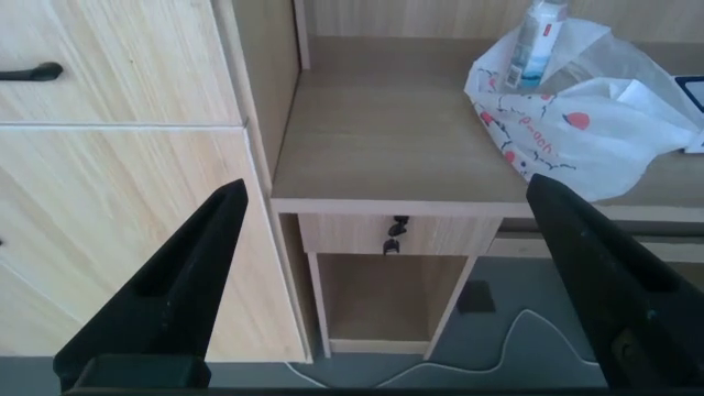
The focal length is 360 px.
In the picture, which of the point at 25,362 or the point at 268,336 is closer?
the point at 268,336

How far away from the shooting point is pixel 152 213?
0.484m

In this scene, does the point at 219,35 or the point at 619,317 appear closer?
the point at 619,317

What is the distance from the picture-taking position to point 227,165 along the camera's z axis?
41.8 cm

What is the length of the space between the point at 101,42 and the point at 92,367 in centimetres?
34.8

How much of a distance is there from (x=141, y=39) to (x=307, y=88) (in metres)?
0.330

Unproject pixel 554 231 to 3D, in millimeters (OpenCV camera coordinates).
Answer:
(63, 7, 112)

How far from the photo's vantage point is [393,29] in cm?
71.9

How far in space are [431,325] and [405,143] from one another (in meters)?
0.537

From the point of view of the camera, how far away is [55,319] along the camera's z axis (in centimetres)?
74.6

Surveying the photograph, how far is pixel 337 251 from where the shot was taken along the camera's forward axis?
1.865 ft

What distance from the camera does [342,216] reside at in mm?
497

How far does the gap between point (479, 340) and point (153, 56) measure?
103.3cm

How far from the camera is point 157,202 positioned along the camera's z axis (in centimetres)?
46.7

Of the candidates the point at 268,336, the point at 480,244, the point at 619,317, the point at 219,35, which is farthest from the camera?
the point at 268,336

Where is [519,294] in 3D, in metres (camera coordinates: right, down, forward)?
(0.523, 0.264, 1.113)

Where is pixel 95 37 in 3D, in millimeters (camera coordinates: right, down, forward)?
(-221, -149, 310)

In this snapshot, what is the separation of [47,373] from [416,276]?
3.383ft

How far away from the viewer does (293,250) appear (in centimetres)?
60.3

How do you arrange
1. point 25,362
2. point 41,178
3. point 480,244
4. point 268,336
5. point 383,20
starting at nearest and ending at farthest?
point 41,178, point 480,244, point 383,20, point 268,336, point 25,362

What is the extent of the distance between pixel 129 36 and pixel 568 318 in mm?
1231

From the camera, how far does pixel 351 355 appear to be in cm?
100.3
